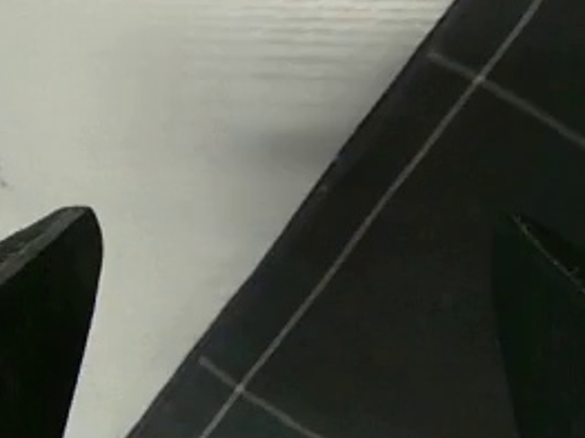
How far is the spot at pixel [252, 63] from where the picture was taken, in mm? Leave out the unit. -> 198
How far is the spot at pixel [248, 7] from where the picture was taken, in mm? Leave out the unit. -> 195
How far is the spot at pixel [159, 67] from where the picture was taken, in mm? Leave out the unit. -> 205
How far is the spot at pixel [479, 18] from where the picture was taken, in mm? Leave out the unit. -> 181
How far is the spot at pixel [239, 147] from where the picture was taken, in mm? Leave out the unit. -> 204
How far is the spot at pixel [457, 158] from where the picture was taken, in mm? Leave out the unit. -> 189
